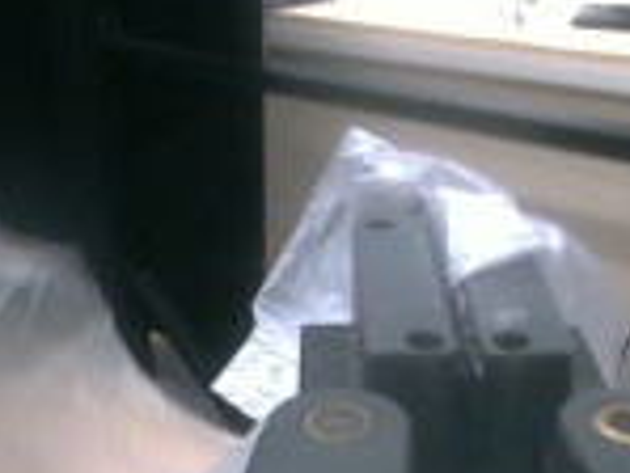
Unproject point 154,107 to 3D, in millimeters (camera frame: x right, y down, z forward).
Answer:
(-268, -218, 1554)

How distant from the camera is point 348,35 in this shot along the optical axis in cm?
167.4

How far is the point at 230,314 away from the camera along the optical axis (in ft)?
5.478

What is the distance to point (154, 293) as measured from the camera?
1.633m

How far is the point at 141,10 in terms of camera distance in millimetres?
1571

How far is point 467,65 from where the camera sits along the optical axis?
1570mm

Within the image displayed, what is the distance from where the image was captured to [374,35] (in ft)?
5.417

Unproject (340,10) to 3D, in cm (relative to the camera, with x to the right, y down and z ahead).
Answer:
(5.1, -43.6, 176.1)

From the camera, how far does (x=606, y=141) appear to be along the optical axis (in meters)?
1.091

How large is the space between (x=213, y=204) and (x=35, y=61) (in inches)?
17.02

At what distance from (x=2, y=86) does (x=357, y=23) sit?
0.640 m

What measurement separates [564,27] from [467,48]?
183mm

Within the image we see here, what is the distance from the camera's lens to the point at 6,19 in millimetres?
1607

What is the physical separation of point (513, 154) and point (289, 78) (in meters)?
0.465

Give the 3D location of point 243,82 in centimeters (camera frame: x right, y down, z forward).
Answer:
(-10.8, -23.6, 140.3)

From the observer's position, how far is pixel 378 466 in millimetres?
63
